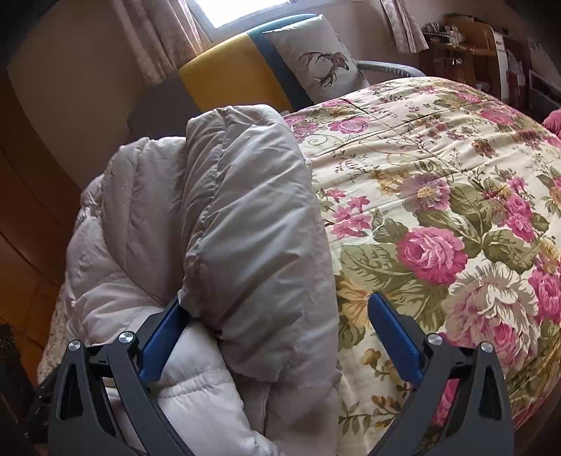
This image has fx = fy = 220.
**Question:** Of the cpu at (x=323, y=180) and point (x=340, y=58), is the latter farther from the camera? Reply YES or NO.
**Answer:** I can't tell, because I don't see any cpu.

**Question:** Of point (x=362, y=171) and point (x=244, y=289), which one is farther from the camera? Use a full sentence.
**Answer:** From the camera's viewpoint, the farther of point (x=244, y=289) and point (x=362, y=171) is point (x=362, y=171).

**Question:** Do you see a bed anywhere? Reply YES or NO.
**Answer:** YES.

